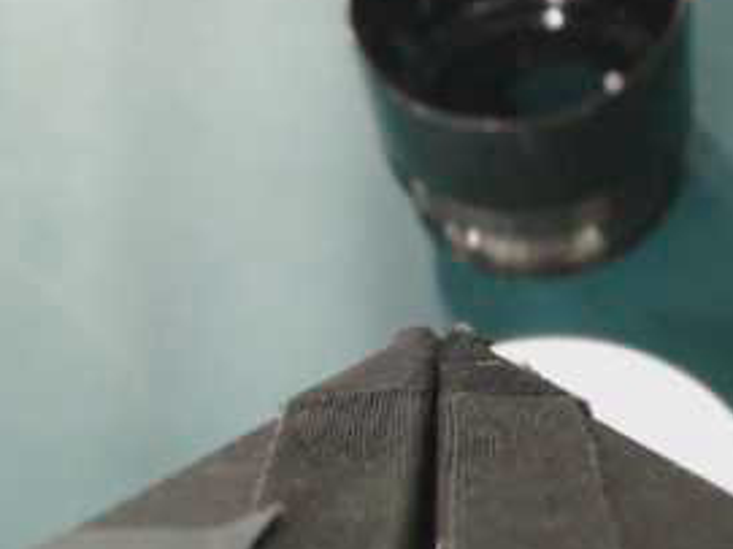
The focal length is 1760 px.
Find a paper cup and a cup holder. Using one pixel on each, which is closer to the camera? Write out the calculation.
Paper cup: pixel (699, 428), depth ≈ 30.1 cm
Cup holder: pixel (523, 63), depth ≈ 41.7 cm
Depths: 30.1 < 41.7
Closer: paper cup
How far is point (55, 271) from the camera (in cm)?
41.3
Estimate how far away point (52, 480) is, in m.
0.386
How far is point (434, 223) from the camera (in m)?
0.395
